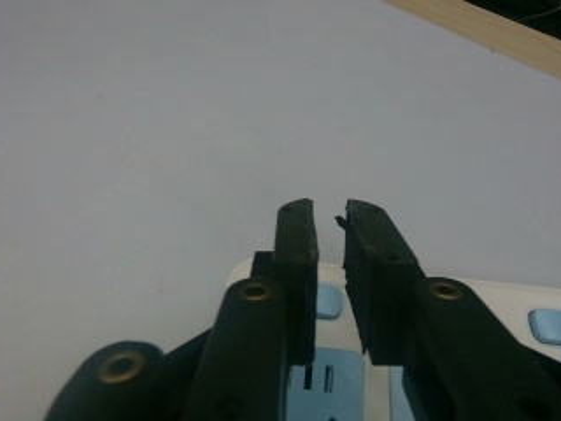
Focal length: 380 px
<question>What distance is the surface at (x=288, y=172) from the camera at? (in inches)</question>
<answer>About 8.0 inches.</answer>
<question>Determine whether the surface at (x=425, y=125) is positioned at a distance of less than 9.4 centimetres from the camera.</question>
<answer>Nope</answer>
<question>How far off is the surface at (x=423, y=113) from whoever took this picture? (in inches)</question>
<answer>About 9.2 inches.</answer>
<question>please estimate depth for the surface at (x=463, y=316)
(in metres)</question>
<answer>It's about 0.062 metres away.</answer>
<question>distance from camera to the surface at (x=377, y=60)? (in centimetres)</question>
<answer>That's 26.5 centimetres.</answer>
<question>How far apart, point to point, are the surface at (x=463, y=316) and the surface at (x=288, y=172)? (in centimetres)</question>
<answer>approx 14.9 centimetres</answer>
